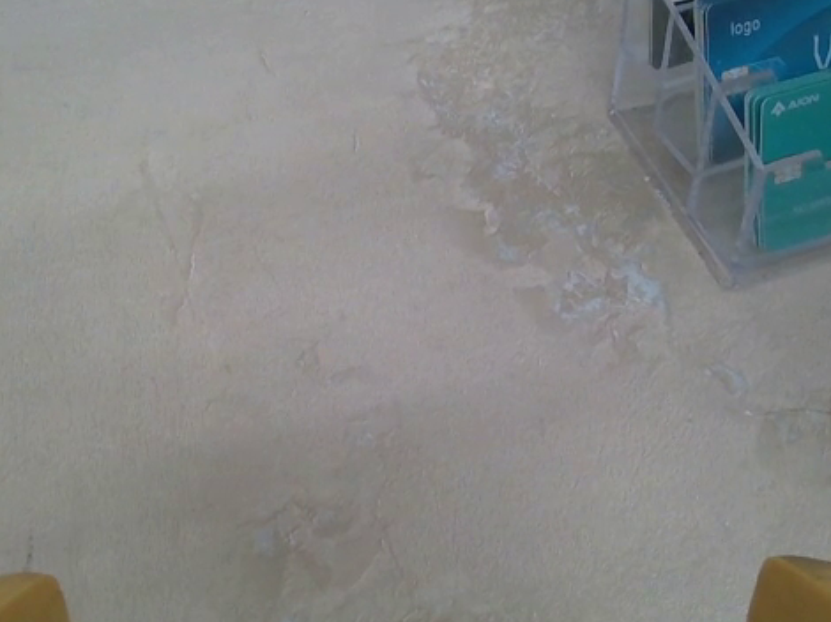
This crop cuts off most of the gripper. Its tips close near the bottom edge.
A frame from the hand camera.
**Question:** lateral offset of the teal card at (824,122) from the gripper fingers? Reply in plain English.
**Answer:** 14.6 cm to the right.

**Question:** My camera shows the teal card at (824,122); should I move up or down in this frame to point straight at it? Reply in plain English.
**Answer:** The gripper should go up.

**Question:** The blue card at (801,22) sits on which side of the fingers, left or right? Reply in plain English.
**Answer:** Right, I think.

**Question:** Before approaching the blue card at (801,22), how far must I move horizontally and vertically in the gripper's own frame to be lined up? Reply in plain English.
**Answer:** Go 14.3 cm to the right and 6.8 cm up.

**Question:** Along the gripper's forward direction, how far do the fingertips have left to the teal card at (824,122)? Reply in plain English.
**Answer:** Approximately 17.8 cm.

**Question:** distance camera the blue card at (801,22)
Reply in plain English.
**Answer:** Roughly 24.4 cm.

